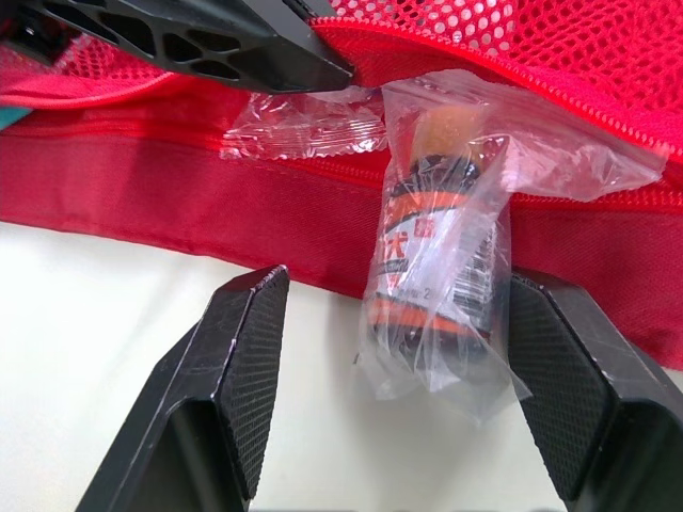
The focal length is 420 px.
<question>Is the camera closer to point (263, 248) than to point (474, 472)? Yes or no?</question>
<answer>No.</answer>
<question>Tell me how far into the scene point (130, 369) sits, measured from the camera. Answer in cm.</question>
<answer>13.2 cm.</answer>
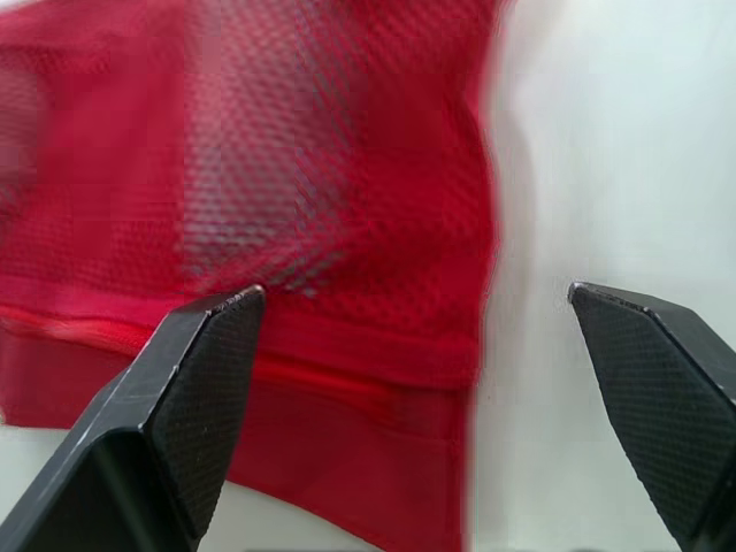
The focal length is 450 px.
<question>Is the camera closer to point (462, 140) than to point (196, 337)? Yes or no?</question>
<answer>No.</answer>
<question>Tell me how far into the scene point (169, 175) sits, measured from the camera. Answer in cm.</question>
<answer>11.8 cm.</answer>
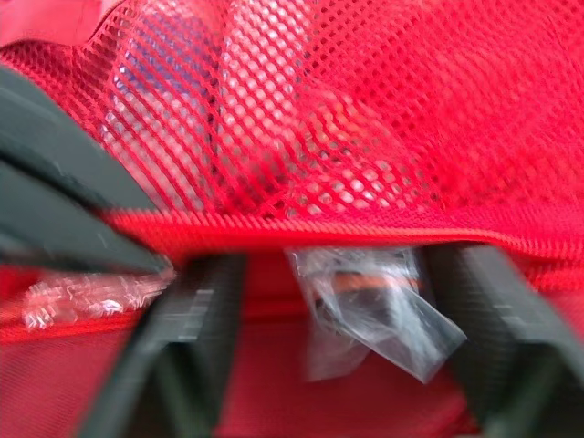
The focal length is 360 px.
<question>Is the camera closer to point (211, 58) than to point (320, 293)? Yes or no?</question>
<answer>No.</answer>
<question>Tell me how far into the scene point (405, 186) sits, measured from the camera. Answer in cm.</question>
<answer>9.1 cm.</answer>
